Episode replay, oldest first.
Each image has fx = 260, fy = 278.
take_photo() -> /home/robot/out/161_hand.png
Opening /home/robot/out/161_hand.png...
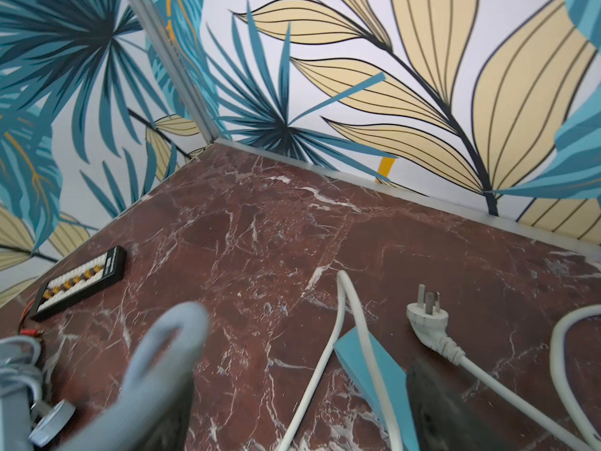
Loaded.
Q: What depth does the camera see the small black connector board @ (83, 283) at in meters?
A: 0.425
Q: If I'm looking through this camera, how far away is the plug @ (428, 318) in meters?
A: 0.241
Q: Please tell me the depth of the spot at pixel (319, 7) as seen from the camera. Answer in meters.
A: 0.324
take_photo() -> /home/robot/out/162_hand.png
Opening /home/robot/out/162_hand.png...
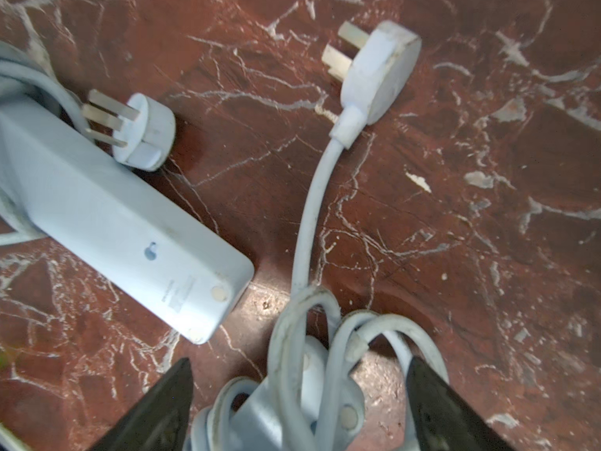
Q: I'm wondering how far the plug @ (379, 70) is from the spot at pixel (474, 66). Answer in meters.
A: 0.058
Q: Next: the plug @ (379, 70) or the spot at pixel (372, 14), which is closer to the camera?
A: plug @ (379, 70)
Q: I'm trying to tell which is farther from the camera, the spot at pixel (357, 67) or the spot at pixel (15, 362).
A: spot at pixel (15, 362)
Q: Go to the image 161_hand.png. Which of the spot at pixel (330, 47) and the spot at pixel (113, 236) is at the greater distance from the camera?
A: spot at pixel (113, 236)
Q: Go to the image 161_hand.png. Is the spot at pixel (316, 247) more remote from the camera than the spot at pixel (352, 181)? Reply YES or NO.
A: NO
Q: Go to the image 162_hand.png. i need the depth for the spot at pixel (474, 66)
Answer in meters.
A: 0.125
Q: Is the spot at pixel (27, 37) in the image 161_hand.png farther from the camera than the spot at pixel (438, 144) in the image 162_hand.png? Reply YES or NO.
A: YES
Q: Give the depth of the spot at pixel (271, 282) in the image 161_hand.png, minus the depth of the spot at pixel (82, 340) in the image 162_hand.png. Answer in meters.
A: 0.164
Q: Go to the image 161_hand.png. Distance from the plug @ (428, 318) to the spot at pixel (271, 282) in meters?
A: 0.188
